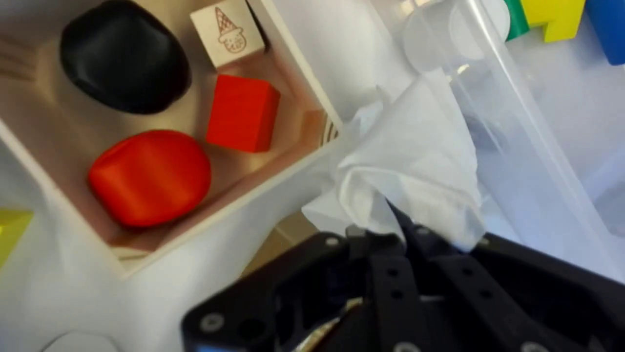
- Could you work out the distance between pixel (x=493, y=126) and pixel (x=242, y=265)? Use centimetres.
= 18.8
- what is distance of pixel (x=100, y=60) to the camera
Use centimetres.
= 16.2
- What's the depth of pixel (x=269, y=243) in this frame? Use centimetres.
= 21.3
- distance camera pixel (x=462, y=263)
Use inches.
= 4.0
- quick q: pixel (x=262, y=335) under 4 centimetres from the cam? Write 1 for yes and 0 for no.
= 0
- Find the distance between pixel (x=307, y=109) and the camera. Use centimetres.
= 20.6
